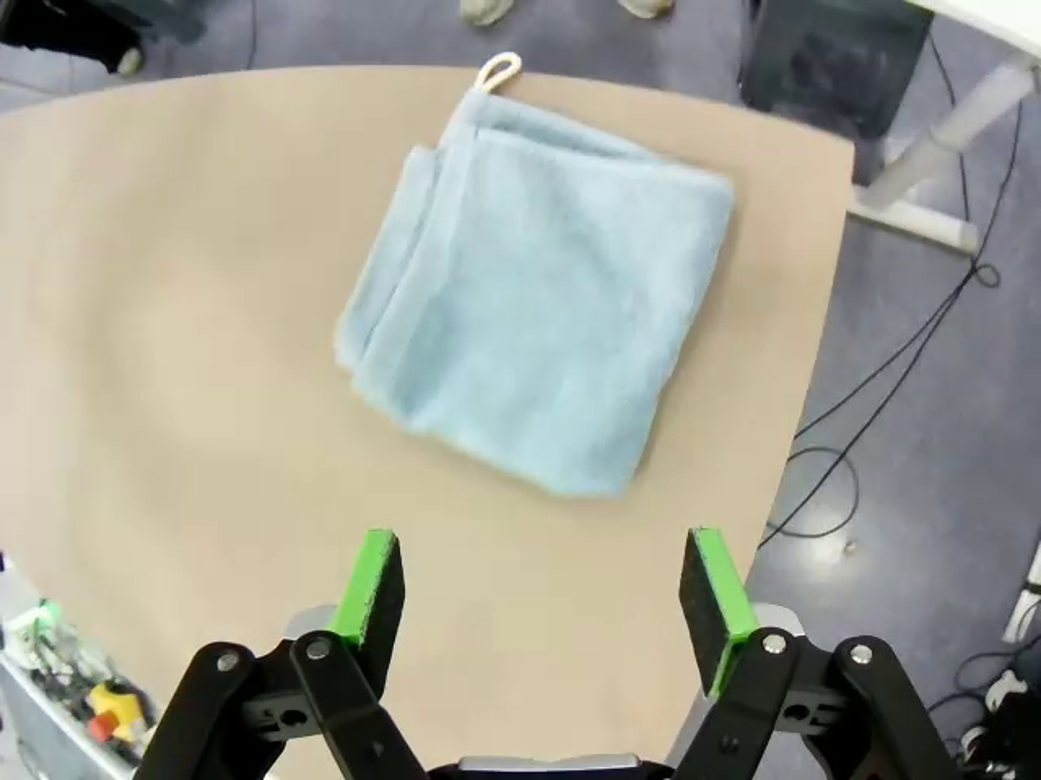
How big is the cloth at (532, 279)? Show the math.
Actual size ≈ 19.3 cm
Edges: (465, 452), (592, 128)
Size in the image = √((592 − 465)² + (452 − 128)²) = 348 px
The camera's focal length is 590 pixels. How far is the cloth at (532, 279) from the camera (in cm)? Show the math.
Depth = focal length × actual size ÷ size in the image = 590 × 19.3 ÷ 348 = 32.7 cm
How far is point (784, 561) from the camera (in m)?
1.142
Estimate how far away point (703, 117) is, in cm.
29.2
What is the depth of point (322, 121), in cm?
35.7
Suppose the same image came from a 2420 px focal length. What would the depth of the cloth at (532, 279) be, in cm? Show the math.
Depth = focal length × actual size ÷ size in the image = 2420 × 19.3 ÷ 348 = 134.2 cm
